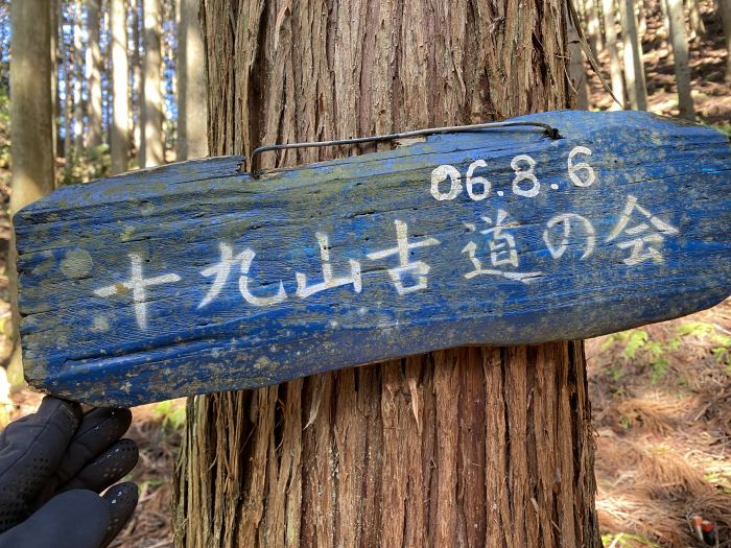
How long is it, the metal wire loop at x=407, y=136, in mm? 180 millimeters
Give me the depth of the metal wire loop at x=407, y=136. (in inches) 17.5 inches
